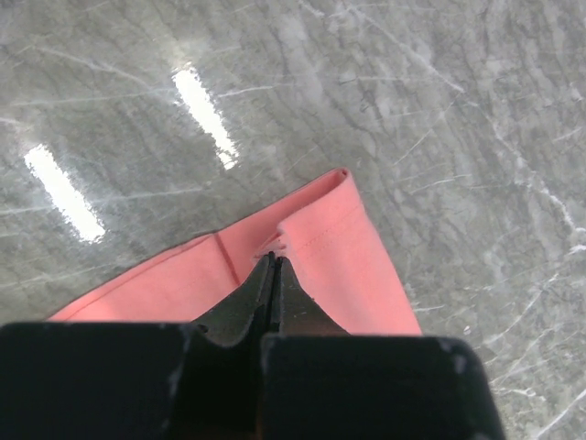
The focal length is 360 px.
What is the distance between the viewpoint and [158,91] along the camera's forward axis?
18.6 centimetres

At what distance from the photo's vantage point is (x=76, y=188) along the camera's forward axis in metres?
0.183

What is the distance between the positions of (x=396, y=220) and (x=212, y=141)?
128 millimetres

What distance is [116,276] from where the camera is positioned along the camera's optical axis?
0.198 meters

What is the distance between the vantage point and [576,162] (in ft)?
0.898

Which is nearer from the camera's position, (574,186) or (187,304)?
(187,304)

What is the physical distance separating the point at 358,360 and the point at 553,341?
1.179 feet

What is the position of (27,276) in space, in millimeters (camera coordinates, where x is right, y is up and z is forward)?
(-138, -28, 185)

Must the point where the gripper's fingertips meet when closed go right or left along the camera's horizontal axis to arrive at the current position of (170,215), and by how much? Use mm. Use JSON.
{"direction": "left", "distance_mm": 61}

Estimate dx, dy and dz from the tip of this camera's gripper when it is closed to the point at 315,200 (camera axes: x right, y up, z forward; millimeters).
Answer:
(20, 31, 64)

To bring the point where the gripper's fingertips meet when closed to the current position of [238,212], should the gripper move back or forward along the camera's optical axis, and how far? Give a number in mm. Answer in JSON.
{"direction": "forward", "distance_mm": 59}

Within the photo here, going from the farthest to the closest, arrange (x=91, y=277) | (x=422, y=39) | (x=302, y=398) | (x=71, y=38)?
(x=422, y=39) → (x=91, y=277) → (x=71, y=38) → (x=302, y=398)

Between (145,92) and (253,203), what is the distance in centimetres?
8.2

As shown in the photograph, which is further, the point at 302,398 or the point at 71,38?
the point at 71,38

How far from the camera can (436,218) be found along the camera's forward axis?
0.247 meters

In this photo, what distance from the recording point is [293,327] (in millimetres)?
78

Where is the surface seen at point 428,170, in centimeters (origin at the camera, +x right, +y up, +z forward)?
(9.2, 3.4, 23.9)

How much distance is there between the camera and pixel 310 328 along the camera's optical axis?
0.257 feet

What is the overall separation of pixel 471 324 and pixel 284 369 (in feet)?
0.941

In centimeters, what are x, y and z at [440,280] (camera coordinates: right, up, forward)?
(10.8, -4.2, 25.8)

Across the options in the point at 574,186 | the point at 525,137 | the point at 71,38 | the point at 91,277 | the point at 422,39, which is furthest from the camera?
the point at 574,186

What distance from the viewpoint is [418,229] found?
245 millimetres

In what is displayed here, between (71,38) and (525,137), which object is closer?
(71,38)

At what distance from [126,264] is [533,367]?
331 millimetres

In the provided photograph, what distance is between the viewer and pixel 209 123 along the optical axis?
0.195 meters

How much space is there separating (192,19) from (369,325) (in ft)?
0.685

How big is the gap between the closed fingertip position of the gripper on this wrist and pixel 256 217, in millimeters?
66
